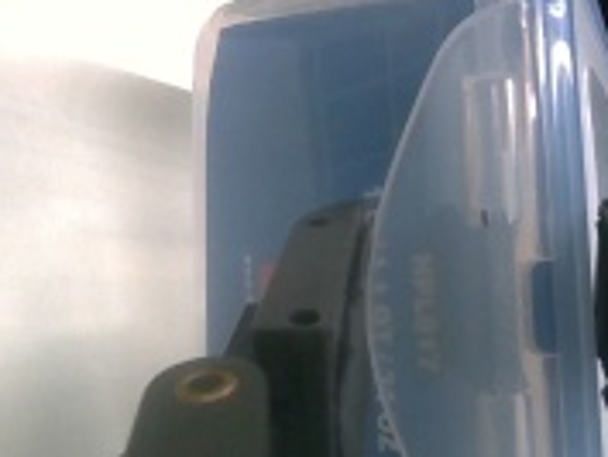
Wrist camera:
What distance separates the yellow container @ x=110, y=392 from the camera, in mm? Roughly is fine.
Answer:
not in frame
What's the distance from my viewpoint to point x=489, y=242, in mm? Roughly is fine.
Answer:
91 mm
Find the container and give the pixel.
Answer:
x=372, y=97
